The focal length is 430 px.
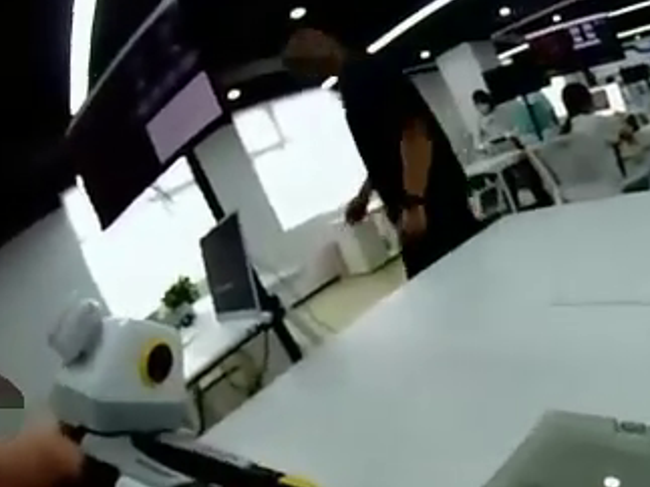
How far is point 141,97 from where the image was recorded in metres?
0.909

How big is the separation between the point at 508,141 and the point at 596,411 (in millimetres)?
4263

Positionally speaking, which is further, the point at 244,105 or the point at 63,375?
the point at 244,105

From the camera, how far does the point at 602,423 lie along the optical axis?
0.837 feet

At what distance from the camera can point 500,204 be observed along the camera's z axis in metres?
3.610

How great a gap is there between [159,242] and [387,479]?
484.0 centimetres

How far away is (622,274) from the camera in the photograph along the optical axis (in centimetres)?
53.0

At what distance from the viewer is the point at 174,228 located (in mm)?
4856

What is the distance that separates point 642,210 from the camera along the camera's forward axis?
0.754m

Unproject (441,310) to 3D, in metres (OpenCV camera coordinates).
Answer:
(0.213, 0.122, 0.753)

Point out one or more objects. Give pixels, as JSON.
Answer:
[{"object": "person", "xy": [399, 155]}]

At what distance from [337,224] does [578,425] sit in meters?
5.127

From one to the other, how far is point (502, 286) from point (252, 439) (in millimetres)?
511

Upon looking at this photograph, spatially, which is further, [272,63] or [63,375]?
[272,63]

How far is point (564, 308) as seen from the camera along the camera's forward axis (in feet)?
1.720

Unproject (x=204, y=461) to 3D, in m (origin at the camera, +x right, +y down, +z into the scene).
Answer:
(-0.076, 0.121, 0.219)

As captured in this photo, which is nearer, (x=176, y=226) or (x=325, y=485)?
(x=325, y=485)

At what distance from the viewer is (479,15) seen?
16.641ft
